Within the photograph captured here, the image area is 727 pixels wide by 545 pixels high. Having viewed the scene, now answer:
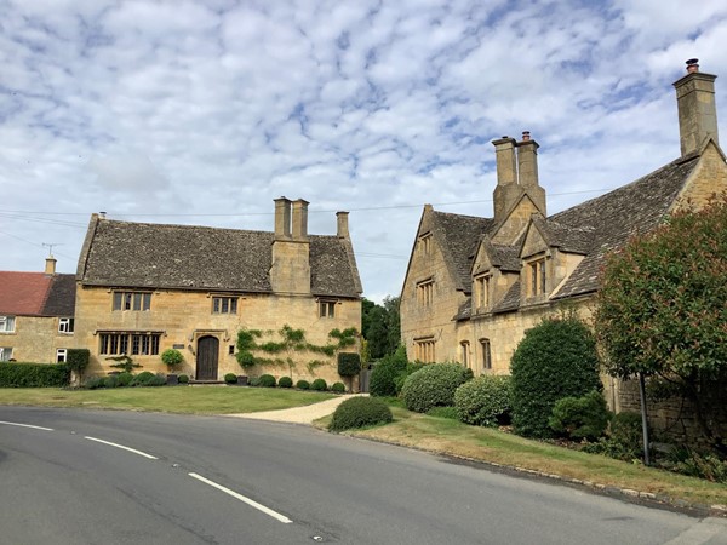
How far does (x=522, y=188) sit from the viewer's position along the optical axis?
26906 millimetres

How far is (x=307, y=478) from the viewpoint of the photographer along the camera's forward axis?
10398 mm

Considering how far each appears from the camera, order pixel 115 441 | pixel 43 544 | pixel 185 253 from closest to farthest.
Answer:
pixel 43 544, pixel 115 441, pixel 185 253

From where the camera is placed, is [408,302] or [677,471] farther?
[408,302]

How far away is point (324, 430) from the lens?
19.0 meters

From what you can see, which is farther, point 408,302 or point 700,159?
point 408,302

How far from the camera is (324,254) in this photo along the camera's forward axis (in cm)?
4397

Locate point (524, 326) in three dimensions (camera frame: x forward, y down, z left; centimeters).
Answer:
(2067, 186, -553)

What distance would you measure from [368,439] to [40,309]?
38.9 metres

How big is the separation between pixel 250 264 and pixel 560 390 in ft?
93.1

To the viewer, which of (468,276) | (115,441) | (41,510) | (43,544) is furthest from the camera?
(468,276)

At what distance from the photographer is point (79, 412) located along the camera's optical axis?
75.6 ft

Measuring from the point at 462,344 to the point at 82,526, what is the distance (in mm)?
19763

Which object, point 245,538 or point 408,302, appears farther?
point 408,302

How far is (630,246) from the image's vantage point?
12.6 meters

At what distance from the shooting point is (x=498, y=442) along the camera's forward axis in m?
15.2

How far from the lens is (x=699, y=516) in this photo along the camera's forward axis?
27.7ft

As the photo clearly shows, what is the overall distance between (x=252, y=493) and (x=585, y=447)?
897 cm

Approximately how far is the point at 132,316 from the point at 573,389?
2878cm

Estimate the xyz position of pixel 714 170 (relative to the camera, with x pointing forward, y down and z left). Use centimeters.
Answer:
(1794, -306, -1049)

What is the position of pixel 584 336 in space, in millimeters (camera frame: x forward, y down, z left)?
(16766, 1778, -6180)

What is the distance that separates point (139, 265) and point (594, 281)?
97.0ft

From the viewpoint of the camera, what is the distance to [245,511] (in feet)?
26.2
